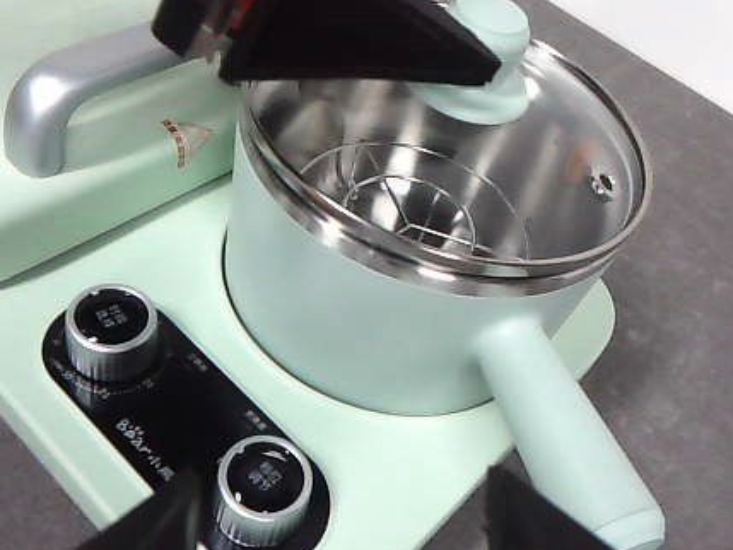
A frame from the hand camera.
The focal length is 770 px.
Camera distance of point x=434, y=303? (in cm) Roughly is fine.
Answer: 26 centimeters
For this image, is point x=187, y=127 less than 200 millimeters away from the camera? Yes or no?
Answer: no
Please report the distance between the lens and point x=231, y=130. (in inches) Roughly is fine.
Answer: 14 inches
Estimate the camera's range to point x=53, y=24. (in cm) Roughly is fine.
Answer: 37 centimeters
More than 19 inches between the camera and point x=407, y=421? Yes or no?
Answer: no
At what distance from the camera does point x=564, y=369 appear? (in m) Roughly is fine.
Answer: 0.26 meters
